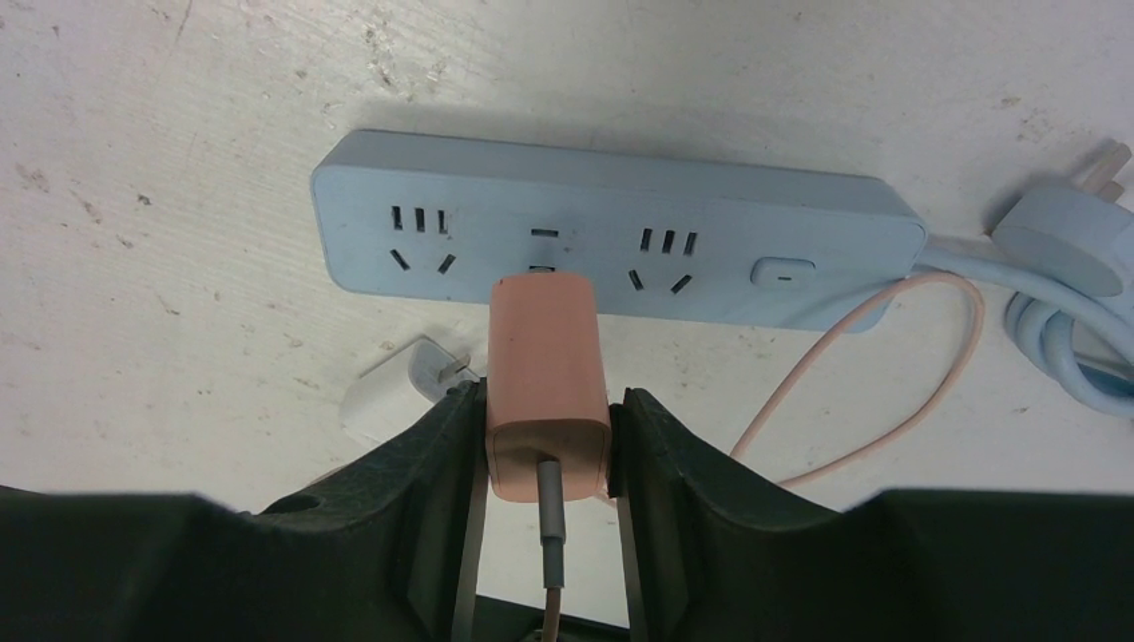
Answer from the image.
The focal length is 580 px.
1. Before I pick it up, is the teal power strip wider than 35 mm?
yes
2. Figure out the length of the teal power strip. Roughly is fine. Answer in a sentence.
I'd put the teal power strip at 173 mm.
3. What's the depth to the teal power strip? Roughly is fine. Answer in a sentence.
The depth is 165 mm.
